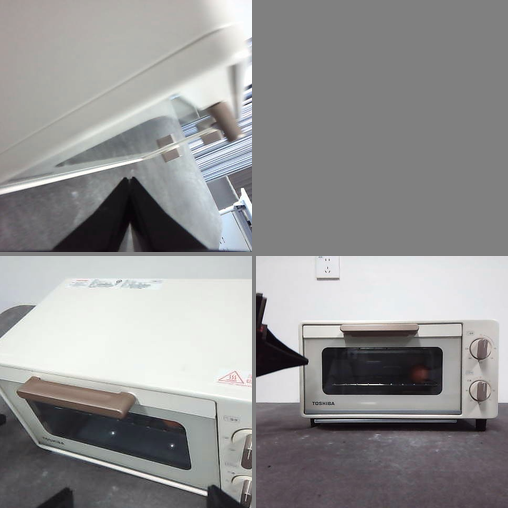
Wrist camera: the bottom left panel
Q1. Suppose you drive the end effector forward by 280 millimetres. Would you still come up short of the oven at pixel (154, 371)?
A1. No.

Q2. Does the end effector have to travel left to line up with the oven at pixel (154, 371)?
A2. No.

